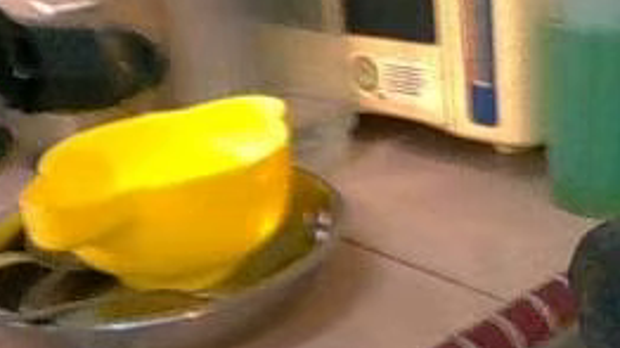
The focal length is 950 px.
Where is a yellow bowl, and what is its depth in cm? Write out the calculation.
Pixel: (164, 200)
Edges: (26, 229), (289, 179)
Apparent size = sqrt((289 - 26)**2 + (229 - 179)**2) = 268 px
Physical size ~ 10.4 cm
Distance = focal length * physical size / apparent size = 950 * 10.4 / 268 = 36.9 cm
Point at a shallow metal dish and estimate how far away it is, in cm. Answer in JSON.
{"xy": [117, 330], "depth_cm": 33.0}
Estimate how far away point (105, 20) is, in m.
0.490
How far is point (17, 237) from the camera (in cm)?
41.0
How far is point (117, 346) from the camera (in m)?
0.333
